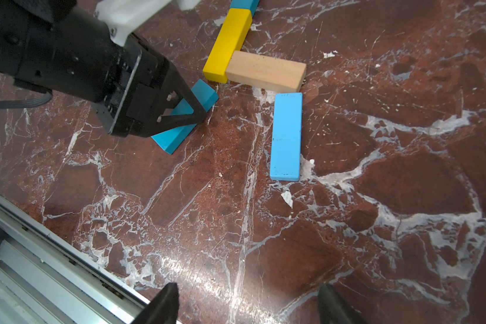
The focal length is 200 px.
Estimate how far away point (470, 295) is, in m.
0.153
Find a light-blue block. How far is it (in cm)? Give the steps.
Location: (287, 120)
Edge pixels: (284, 180), (287, 93)
Apparent span = sqrt((287 - 284)**2 + (180 - 93)**2) = 87 px
Real span ~ 8.9 cm
Distance from the camera = focal length * real span / apparent span = 200 * 8.9 / 87 = 20.5 cm
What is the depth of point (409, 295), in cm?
16.1
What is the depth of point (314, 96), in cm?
22.1
